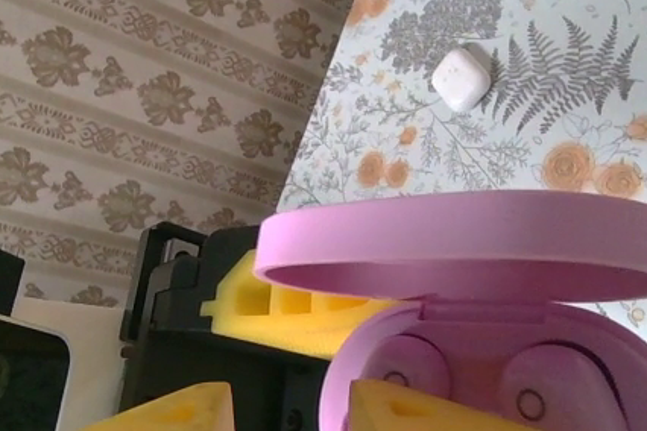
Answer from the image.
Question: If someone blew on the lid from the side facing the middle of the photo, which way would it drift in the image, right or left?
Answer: right

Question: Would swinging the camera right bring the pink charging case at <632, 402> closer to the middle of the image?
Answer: yes

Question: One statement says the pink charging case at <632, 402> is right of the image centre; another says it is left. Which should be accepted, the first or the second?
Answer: the first

